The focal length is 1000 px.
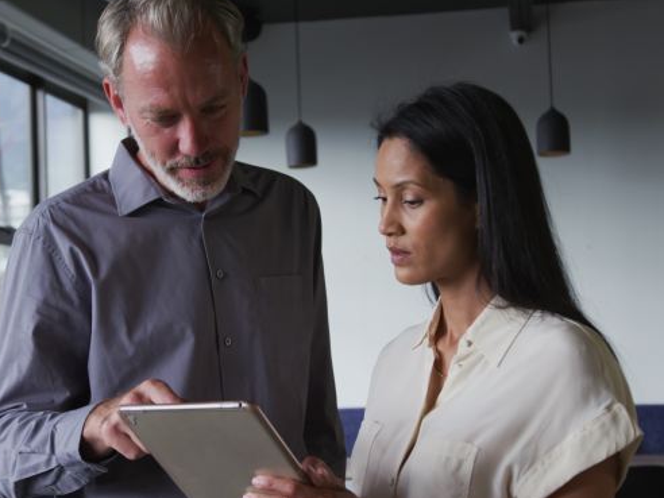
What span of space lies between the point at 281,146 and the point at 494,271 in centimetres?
631

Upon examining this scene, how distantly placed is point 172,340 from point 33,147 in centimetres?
611

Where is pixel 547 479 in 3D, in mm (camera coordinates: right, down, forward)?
(318, 341, 1489)

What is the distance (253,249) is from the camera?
184 centimetres

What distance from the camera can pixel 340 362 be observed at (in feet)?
25.4

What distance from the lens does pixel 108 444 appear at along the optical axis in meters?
1.41

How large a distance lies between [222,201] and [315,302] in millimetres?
320

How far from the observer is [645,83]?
755cm

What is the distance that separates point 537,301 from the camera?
1627 millimetres

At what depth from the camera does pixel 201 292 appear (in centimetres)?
175

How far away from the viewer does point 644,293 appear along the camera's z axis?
7.46 m

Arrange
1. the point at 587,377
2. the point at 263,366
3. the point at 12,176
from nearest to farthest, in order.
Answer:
1. the point at 587,377
2. the point at 263,366
3. the point at 12,176

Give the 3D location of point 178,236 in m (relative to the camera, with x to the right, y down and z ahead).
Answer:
(-0.27, -0.02, 1.77)

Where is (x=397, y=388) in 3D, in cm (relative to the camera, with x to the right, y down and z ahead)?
(12, 26, 186)

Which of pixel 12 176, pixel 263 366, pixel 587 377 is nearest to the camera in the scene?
pixel 587 377

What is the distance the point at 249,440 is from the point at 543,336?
55 cm

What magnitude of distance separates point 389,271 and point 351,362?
762 millimetres

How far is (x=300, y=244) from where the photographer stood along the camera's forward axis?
6.33 ft

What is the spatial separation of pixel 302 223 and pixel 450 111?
1.37 ft

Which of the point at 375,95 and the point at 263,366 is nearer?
the point at 263,366

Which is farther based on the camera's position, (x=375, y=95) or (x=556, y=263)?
(x=375, y=95)

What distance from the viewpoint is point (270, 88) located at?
7913 mm
